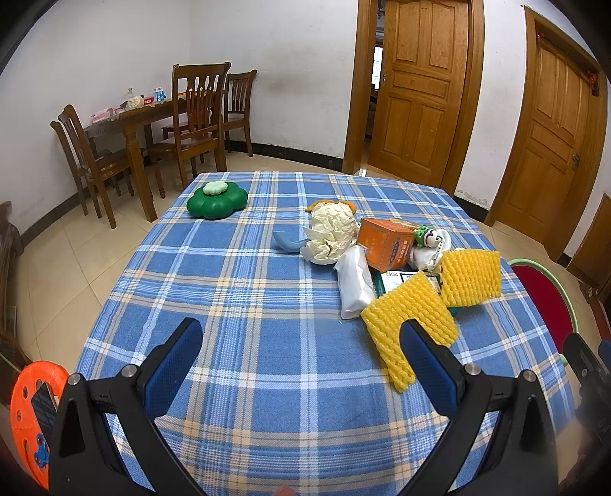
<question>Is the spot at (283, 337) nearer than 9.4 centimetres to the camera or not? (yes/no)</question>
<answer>No.</answer>
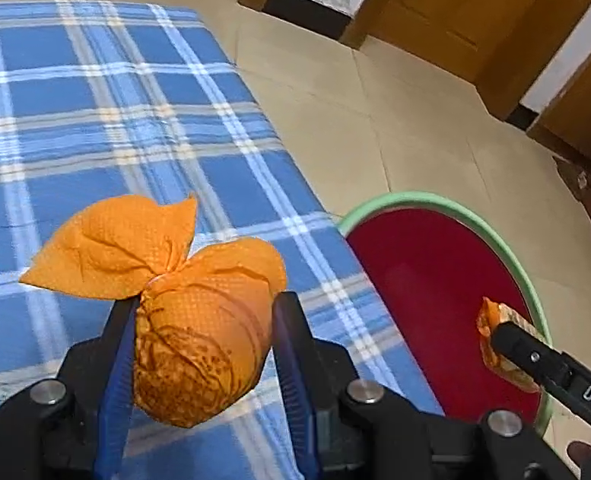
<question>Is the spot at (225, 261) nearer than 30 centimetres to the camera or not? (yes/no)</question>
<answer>Yes.</answer>
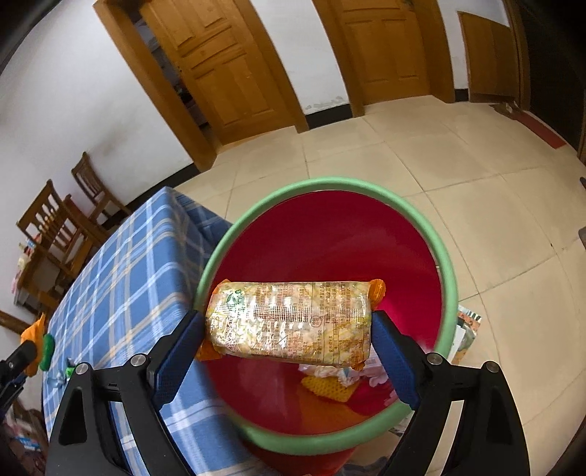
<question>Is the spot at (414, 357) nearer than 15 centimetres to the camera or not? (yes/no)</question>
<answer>Yes.</answer>
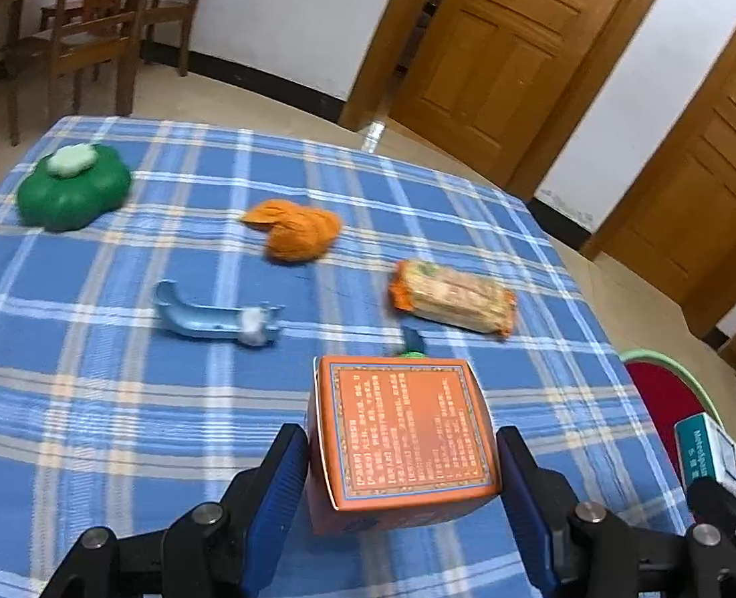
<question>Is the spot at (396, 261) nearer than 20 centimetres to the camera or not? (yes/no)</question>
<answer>No.</answer>
